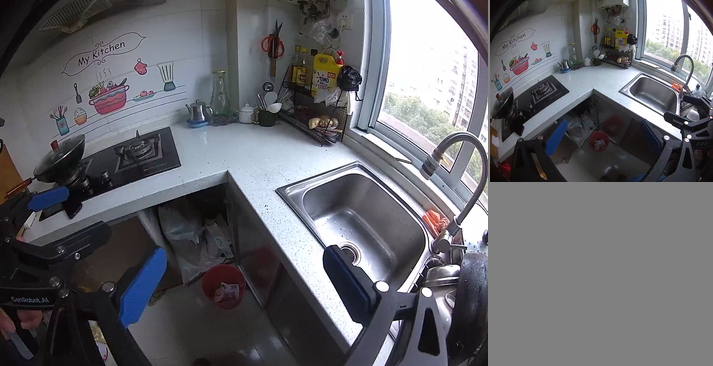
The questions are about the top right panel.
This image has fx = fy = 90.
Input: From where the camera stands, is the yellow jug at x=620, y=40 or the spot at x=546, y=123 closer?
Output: It looks like the spot at x=546, y=123 is nearer.
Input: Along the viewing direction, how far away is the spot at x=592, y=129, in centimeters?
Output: 100.8 cm from the camera.
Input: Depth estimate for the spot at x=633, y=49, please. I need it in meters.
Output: Roughly 0.671 m.
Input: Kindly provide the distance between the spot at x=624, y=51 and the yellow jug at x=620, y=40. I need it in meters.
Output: ~0.131 m
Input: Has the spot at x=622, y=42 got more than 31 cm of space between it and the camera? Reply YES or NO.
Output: YES
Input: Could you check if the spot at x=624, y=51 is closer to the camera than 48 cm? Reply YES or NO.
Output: NO
